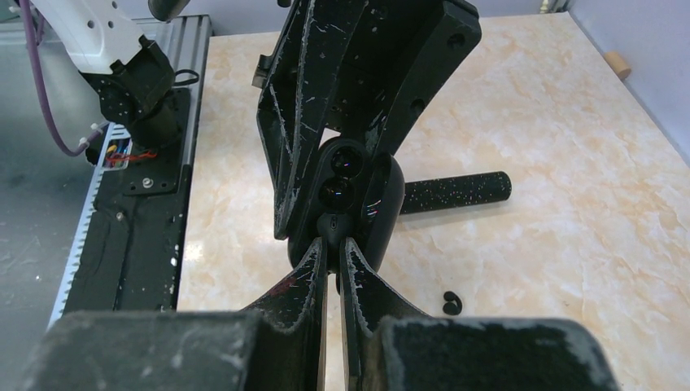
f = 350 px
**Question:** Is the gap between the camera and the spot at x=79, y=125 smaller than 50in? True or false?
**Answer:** true

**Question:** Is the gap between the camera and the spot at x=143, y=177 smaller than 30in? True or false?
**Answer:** true

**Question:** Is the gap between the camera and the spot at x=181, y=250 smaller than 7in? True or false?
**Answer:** false

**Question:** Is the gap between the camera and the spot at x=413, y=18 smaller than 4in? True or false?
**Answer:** false

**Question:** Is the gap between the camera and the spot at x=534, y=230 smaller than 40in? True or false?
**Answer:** true

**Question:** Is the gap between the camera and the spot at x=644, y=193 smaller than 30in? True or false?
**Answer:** true

